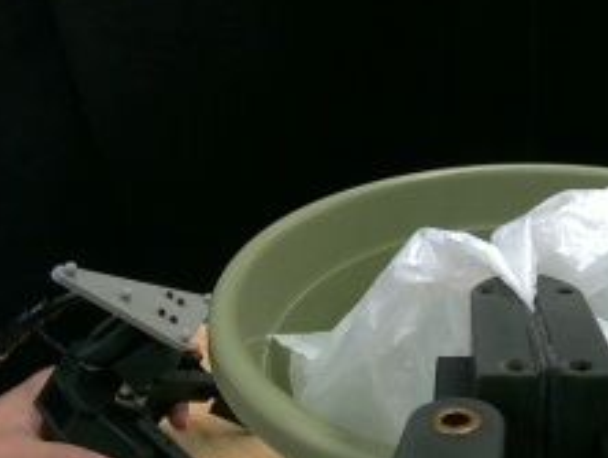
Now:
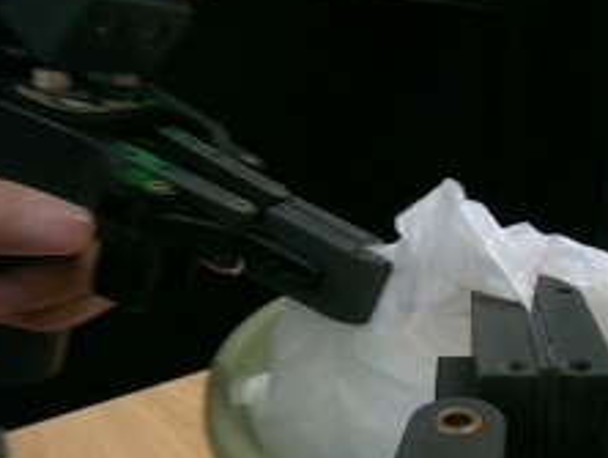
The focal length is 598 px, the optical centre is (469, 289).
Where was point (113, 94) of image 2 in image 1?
moved
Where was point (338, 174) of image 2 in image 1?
[361, 101]
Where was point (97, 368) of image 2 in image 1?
hidden
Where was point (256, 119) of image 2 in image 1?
[271, 48]
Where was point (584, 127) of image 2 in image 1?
out of view
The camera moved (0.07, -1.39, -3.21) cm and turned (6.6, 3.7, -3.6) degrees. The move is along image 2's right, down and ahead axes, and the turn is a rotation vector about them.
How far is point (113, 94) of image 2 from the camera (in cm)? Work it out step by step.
Same point in image 1: it moved, so can't triangulate
Depth ≈ 18.2 cm
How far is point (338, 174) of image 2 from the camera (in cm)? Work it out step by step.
Same point in image 1: (361, 101)
Lens distortion: small
Without the rotation = (361, 101) rotated by (-6.6, -3.7, 3.6) degrees = (334, 165)
Shift in y = 165 − 174 = -9 px, too small to triangulate
Depth ≈ 138.2 cm
